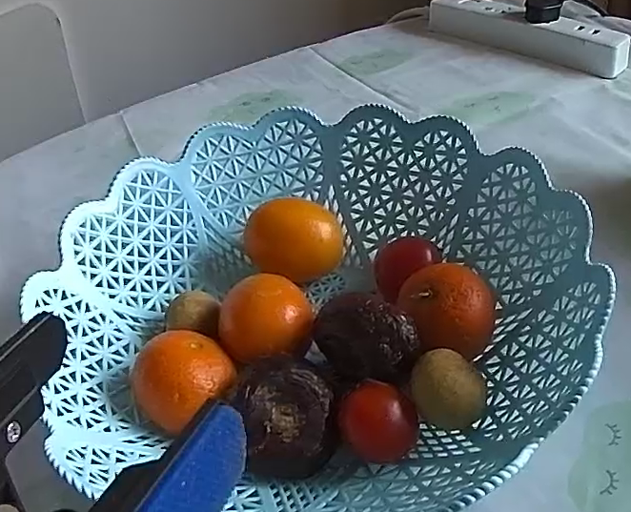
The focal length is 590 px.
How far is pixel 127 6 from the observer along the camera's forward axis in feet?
2.192

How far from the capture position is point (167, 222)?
273mm

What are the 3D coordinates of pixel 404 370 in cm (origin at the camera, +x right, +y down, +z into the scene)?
(2.9, 3.9, 19.6)

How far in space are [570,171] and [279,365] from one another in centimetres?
21.7

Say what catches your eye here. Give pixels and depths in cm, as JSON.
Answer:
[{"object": "basket", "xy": [540, 215], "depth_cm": 22.2}]

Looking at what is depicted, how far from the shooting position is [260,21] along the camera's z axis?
76.3 cm

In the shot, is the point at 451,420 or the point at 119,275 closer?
the point at 451,420

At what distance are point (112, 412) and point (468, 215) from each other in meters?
0.172

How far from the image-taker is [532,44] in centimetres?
44.4

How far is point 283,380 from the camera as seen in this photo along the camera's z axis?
0.195 metres

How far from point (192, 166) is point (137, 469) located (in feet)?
0.674

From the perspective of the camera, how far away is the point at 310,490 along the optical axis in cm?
18.8

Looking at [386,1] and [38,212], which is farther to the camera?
[386,1]

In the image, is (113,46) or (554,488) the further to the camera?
(113,46)

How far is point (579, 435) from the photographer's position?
0.627ft

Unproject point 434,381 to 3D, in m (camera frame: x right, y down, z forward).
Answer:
(0.038, 0.041, 0.185)

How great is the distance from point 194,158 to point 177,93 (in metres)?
0.205

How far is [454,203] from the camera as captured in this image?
0.858ft
